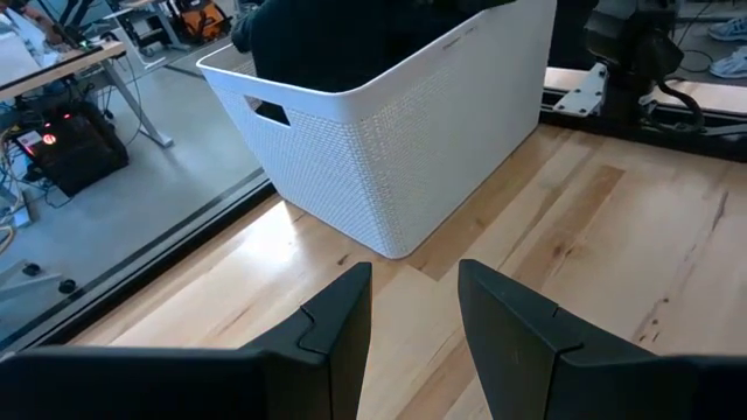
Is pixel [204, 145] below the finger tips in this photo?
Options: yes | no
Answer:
no
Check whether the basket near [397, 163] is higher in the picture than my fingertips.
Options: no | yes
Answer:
yes
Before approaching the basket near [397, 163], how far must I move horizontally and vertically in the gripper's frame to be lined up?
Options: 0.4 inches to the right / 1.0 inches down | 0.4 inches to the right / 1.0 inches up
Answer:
0.4 inches to the right / 1.0 inches down
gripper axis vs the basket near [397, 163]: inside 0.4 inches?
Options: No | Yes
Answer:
No
